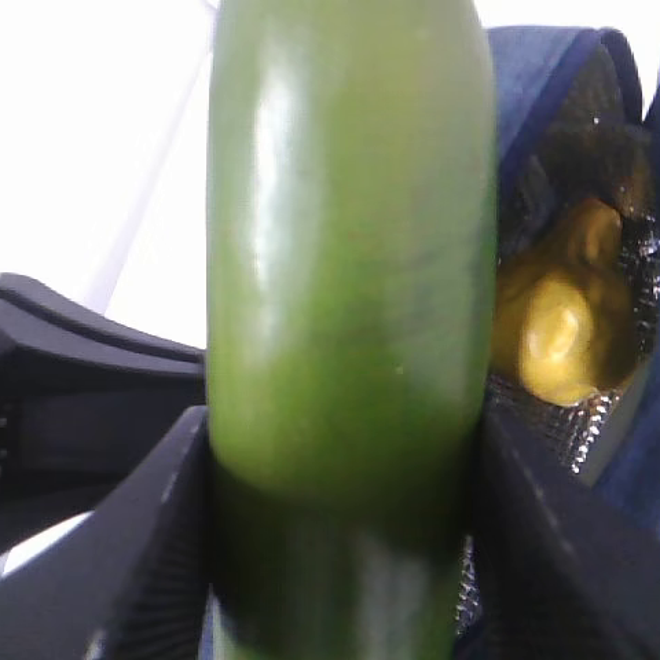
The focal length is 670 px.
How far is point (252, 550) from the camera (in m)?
0.098
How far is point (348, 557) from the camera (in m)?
0.095
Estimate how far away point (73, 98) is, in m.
0.554
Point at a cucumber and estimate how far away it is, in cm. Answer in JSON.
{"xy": [352, 129], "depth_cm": 8.2}
